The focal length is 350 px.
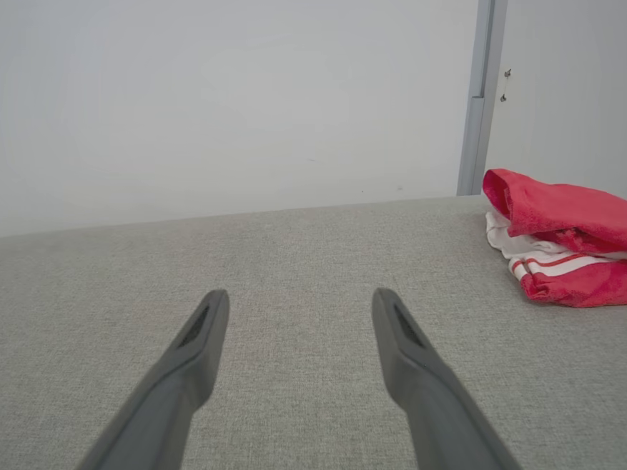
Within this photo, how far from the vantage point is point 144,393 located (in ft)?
0.223

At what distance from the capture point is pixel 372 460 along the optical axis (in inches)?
7.28

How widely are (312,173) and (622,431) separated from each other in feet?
1.725

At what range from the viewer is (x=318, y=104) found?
0.583 metres

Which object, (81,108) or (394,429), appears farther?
(81,108)

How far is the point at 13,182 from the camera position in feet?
2.034

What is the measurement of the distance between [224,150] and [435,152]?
1.196ft

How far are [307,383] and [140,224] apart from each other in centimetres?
35.2

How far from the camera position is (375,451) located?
0.618 feet

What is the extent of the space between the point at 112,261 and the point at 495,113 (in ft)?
2.153

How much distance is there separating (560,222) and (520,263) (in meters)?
0.042

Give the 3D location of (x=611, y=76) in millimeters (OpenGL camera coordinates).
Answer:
(510, 273, -621)

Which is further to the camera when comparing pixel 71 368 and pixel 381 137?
pixel 381 137

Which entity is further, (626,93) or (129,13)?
(626,93)

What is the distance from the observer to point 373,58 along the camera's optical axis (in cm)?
55.2

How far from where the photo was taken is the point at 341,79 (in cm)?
56.5

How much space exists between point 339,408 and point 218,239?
23.9cm

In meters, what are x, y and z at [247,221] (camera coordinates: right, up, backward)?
(-0.083, 0.017, -0.437)

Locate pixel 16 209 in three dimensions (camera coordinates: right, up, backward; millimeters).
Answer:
(-577, 50, -646)

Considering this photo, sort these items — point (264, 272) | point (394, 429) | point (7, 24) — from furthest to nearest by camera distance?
point (7, 24) > point (264, 272) > point (394, 429)

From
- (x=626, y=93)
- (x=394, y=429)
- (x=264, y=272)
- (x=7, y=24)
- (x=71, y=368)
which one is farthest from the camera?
(x=626, y=93)

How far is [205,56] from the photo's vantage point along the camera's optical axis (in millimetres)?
537

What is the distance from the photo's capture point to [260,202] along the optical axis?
0.662m
